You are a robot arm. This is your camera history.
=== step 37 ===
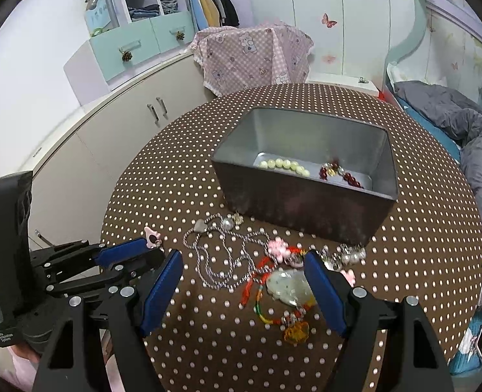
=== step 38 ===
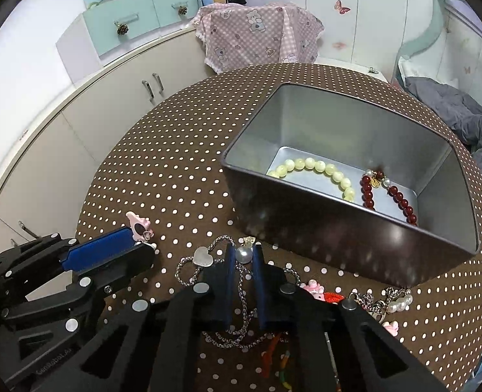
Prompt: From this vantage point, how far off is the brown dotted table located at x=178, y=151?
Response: 19.8 cm

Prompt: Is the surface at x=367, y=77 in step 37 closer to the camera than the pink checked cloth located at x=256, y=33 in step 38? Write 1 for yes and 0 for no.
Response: 0

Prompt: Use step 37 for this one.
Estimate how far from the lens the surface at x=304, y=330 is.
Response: 11.1 cm

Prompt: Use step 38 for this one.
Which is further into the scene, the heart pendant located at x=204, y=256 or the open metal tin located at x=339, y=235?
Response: The heart pendant

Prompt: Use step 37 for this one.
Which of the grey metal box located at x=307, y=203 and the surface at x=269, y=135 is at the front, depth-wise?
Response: The grey metal box located at x=307, y=203

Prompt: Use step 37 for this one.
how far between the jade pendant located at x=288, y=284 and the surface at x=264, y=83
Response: 107.8 cm

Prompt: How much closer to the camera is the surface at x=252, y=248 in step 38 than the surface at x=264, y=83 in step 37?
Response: 83.6 cm

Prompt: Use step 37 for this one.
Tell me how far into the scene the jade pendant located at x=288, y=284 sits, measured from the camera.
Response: 13.6 cm

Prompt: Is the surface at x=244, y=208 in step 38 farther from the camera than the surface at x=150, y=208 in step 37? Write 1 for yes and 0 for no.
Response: 0

